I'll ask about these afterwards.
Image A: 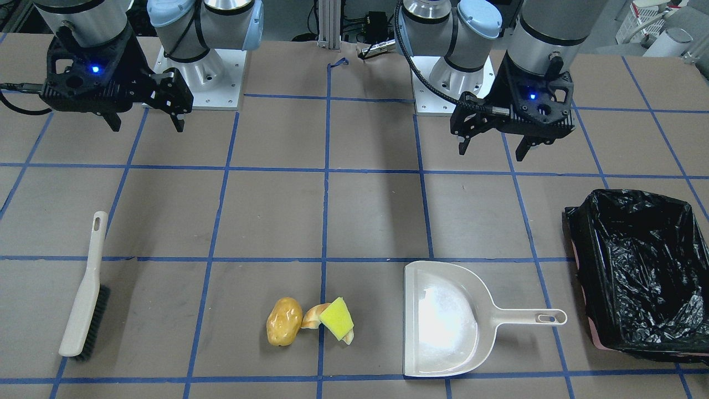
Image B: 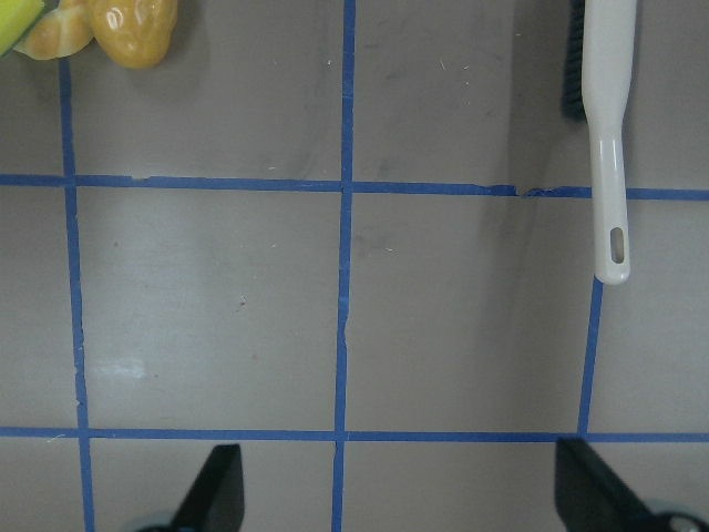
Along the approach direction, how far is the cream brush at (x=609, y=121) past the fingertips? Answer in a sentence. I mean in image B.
The forward distance from the fingertips along the approach axis to the cream brush at (x=609, y=121) is 26 centimetres.
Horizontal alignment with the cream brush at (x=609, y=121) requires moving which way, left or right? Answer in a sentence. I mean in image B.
Aligning the TCP with the cream brush at (x=609, y=121) requires a shift to the right.
